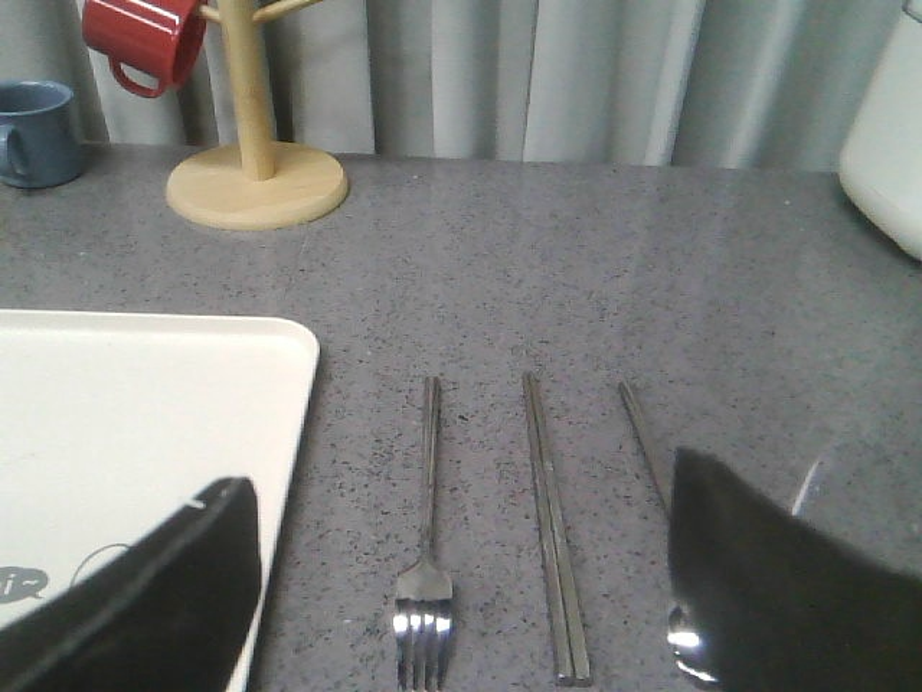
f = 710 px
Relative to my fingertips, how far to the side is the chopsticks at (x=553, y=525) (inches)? For the chopsticks at (x=553, y=525): 1.7 inches right.
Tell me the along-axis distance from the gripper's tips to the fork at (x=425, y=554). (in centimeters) Approximately 16.9 centimeters.
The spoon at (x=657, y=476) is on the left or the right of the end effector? Easy: right.
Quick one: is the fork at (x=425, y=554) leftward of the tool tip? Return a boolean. True
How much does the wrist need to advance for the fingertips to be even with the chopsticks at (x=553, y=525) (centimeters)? About 18.9 centimeters, forward only.
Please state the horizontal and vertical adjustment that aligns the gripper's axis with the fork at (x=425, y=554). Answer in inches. It's 0.7 inches left and 5.4 inches down.
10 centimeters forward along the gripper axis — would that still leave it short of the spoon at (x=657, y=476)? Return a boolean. True
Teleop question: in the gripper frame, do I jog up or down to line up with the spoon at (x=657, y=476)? The gripper should go down.
